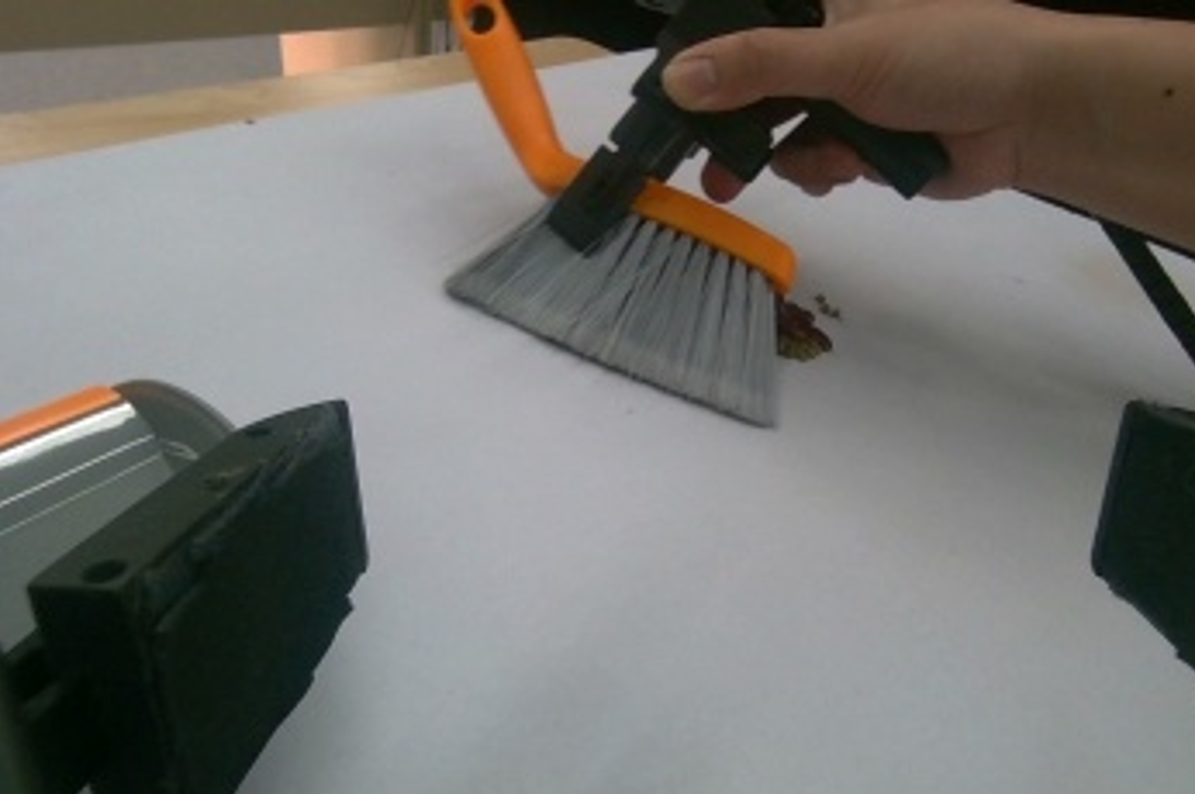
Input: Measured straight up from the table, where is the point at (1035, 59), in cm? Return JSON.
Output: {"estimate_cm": 13.3}
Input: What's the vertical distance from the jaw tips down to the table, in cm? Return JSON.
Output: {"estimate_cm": 10.6}
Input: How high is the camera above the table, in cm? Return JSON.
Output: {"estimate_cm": 17.6}
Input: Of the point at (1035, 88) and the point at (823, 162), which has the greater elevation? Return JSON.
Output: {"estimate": "point at (1035, 88)"}
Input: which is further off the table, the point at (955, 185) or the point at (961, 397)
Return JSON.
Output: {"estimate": "point at (955, 185)"}
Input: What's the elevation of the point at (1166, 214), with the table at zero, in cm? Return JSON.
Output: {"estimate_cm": 9.7}
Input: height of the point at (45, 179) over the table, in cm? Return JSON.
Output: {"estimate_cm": 0.0}
